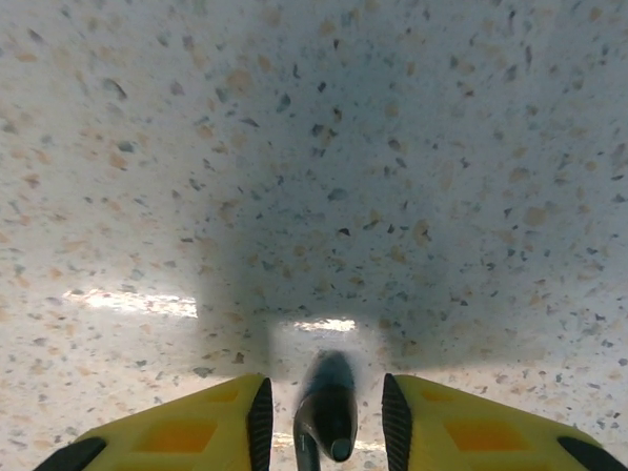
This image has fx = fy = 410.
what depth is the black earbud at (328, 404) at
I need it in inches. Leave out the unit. 3.7
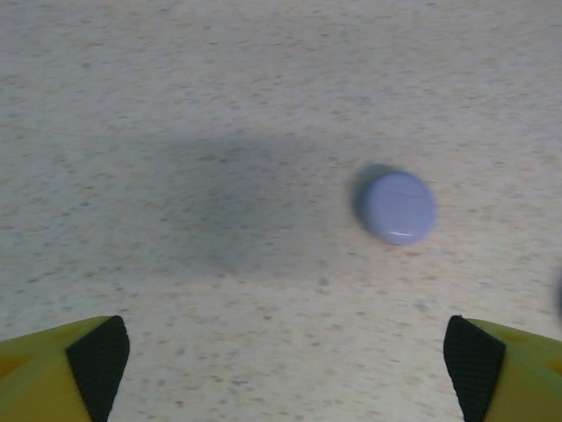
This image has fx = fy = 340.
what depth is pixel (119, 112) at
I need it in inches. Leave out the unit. 9.6
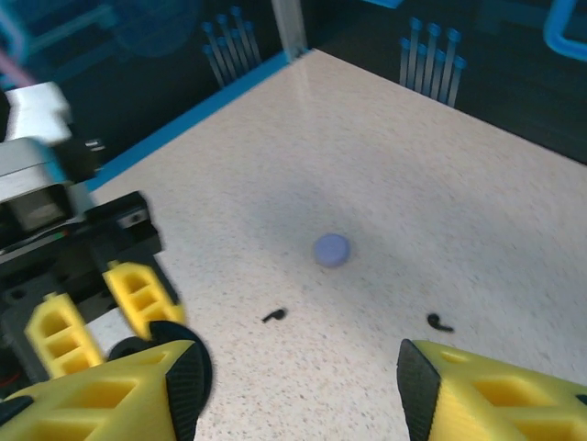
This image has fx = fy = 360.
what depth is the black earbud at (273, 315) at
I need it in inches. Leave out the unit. 18.5
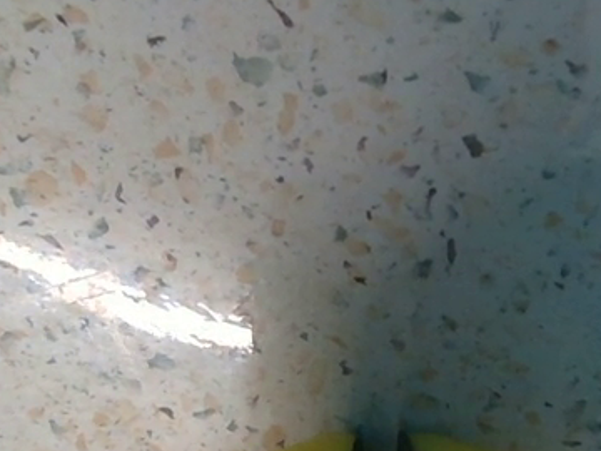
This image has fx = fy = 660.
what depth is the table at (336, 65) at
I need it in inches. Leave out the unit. 3.0
